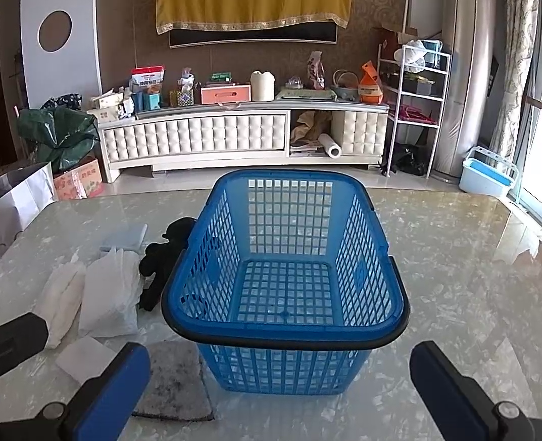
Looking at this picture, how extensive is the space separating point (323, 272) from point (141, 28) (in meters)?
1.879

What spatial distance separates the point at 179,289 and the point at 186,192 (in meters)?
0.439

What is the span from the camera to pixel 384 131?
1.671 m

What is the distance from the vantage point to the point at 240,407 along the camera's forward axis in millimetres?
256

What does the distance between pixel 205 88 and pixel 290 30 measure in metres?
0.622

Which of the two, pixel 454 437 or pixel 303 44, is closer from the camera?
pixel 454 437

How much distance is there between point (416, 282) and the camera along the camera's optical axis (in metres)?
0.395

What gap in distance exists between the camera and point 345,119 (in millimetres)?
1643

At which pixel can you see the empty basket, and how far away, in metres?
(287, 284), 0.400 metres

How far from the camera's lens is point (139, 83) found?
1464mm

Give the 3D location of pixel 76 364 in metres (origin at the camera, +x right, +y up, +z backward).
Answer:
(-0.225, -0.156, -0.272)

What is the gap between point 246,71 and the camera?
1708mm

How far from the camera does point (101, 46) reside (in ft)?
5.026

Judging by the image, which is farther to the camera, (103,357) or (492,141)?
(492,141)

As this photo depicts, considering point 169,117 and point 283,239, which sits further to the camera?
point 169,117

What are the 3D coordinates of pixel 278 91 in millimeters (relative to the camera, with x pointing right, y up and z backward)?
(37, 720, -1614)

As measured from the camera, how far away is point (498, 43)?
130.8cm

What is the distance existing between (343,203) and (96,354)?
353 mm
